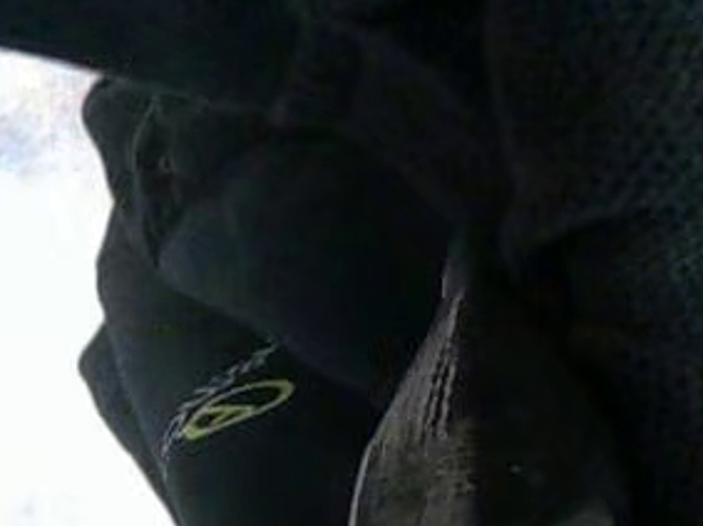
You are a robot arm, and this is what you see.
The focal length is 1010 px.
the spot at (701,430) distance from lens: 6 cm
the spot at (95,509) camera distance: 78 cm
front-most of the spot at (540,174), the spot at (13,224): the spot at (540,174)
